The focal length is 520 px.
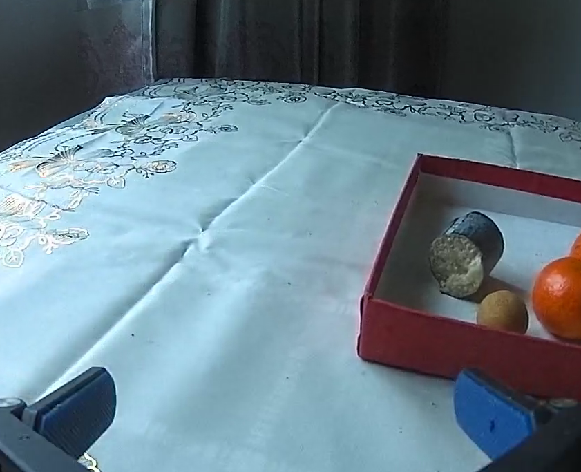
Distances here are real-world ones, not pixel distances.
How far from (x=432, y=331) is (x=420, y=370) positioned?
0.078ft

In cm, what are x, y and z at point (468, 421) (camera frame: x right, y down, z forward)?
(4.7, 4.9, 12.5)

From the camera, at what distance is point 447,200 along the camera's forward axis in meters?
0.359

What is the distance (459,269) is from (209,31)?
0.653 m

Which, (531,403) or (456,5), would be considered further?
(456,5)

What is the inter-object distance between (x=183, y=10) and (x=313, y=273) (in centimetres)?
60.8

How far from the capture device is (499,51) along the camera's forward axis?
46.19 inches

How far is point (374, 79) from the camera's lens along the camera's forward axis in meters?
1.217

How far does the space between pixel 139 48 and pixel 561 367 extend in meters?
0.730

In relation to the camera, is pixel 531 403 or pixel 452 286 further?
pixel 452 286

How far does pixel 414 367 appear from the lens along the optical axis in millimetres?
215

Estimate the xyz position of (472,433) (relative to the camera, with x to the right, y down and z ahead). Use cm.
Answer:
(4.8, 5.1, 12.2)

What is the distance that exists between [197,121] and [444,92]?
98.4 cm

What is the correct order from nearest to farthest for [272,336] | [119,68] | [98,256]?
1. [272,336]
2. [98,256]
3. [119,68]

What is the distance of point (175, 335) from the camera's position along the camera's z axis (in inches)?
9.32

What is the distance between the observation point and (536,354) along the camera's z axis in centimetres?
18.8

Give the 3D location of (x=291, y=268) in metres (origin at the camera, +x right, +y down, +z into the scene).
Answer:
(0.001, 0.018, 0.289)

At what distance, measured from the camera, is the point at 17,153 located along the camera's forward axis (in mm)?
460

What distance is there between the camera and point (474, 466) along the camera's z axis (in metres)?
0.171

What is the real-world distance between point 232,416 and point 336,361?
0.178ft

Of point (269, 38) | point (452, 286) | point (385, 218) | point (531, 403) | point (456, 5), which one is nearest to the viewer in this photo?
point (531, 403)

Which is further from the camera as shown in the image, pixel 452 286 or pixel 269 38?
pixel 269 38

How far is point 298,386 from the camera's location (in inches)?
8.26
